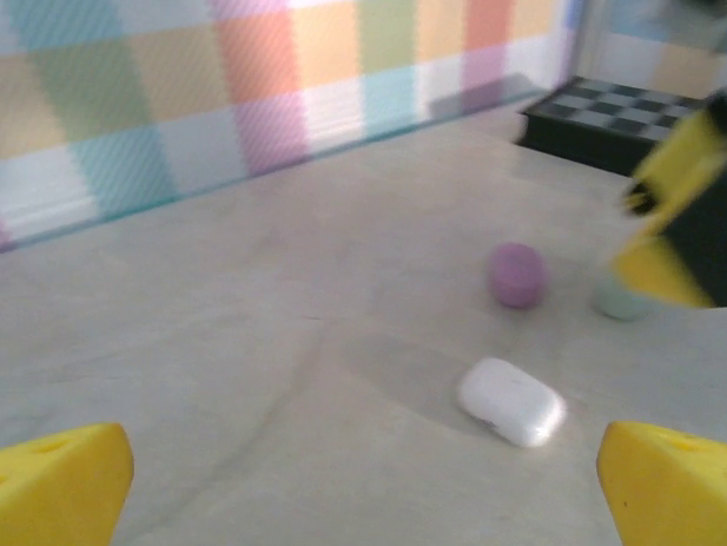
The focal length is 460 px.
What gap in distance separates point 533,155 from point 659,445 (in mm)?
557

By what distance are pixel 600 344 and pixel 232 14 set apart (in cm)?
47.6

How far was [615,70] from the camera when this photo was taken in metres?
0.76

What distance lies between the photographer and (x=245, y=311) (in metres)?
0.38

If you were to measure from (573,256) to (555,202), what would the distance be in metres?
0.09

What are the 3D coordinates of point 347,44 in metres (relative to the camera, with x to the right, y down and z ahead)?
(-0.020, -0.283, 0.571)

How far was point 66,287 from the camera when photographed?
0.41 metres

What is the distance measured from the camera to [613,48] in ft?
2.47

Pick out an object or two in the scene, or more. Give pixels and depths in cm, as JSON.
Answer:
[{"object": "pale greenish case", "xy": [620, 297], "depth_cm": 34.3}]

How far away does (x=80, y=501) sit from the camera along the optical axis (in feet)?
0.26

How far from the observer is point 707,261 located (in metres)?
0.17

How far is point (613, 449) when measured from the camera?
0.09 m

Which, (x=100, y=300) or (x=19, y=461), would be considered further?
(x=100, y=300)

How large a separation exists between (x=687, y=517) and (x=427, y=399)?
0.24 meters

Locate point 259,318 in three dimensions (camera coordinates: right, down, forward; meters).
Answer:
(-0.083, 0.037, 0.372)

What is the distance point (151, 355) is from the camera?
0.35m

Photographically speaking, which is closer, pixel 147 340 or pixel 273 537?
pixel 273 537

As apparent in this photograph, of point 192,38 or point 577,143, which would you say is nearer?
point 192,38
